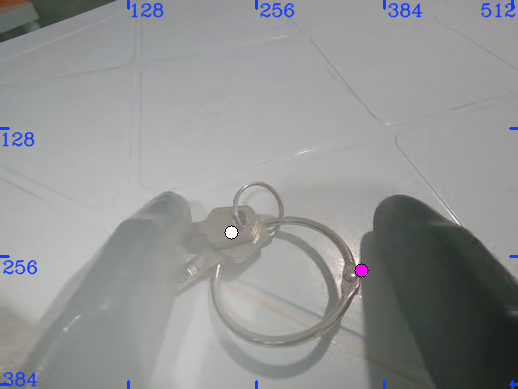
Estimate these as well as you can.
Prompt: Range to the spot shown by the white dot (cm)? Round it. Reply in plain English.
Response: The scene depth at the spot shown by the white dot is 10 cm.

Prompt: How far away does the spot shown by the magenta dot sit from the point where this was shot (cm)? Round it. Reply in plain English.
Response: The spot shown by the magenta dot has a depth from the camera of 10 cm.

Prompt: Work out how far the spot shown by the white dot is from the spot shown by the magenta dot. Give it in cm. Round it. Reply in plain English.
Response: From the spot shown by the white dot to the spot shown by the magenta dot it is 4 cm.

